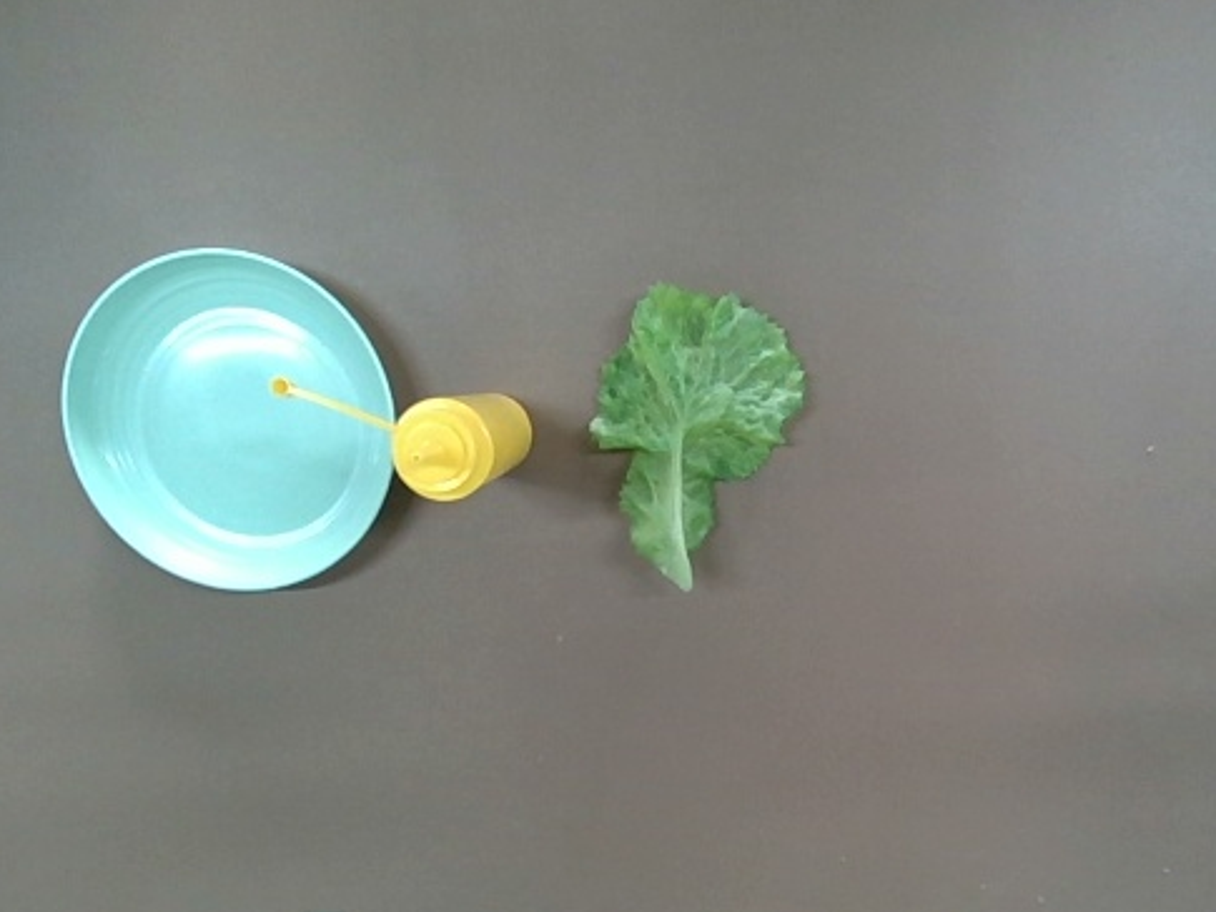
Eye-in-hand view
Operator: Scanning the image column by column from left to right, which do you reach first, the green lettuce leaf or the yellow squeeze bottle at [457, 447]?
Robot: The yellow squeeze bottle.
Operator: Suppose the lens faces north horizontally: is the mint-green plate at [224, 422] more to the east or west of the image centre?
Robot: West.
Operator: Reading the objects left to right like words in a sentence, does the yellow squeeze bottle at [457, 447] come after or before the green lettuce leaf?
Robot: Before.
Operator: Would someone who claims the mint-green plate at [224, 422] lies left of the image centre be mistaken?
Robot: No.
